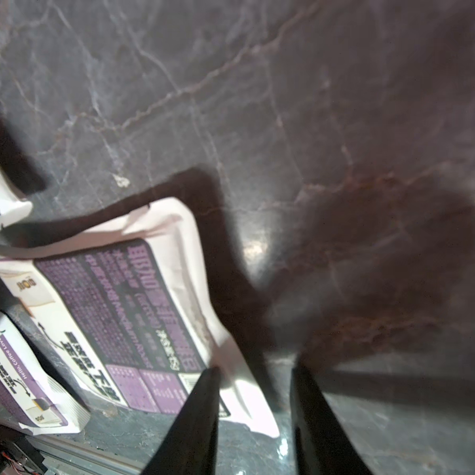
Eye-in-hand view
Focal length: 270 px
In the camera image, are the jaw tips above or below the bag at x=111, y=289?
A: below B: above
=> A
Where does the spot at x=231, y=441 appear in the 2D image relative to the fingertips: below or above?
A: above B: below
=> B
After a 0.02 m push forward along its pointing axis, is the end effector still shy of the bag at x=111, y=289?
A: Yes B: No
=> B
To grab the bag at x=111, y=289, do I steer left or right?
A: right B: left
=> B
